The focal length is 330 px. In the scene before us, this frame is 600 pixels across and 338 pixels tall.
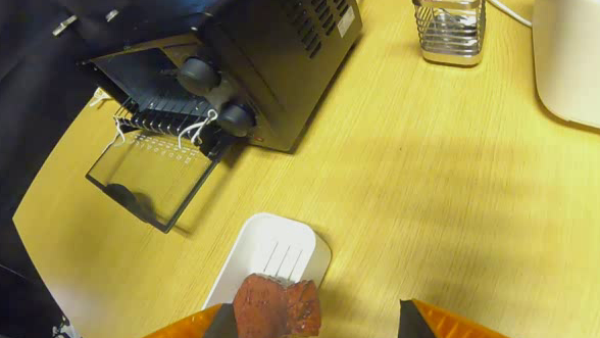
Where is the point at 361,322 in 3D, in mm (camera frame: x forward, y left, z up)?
(240, -49, -141)

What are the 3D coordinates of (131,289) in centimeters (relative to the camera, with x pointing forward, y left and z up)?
(35.2, 21.1, -16.9)

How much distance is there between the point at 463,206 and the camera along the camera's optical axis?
10.20 inches

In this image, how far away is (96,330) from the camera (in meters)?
0.337

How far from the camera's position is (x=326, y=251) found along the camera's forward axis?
27.3 cm

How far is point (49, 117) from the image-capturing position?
101.4 cm

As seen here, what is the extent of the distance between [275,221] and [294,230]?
0.062 feet

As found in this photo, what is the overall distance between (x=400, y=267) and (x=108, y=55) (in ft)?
1.268

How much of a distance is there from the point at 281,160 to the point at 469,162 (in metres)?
0.197

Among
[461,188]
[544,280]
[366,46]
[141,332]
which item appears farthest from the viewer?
[366,46]

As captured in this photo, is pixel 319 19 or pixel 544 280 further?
pixel 319 19

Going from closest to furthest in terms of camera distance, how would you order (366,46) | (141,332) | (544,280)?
(544,280), (141,332), (366,46)

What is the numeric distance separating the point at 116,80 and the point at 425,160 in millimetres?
454

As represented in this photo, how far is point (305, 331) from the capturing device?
0.202 metres

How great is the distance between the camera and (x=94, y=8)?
914mm

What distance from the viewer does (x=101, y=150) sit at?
562 millimetres

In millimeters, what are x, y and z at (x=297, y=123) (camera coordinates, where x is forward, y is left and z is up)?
(354, 3, 56)

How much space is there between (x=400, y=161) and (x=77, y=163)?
63.4cm

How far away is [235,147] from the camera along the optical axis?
41.3 centimetres

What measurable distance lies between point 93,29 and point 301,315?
4.457ft

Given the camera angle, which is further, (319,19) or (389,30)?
(389,30)

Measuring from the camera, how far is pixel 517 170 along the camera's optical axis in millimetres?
254

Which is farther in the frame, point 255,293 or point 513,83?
point 513,83
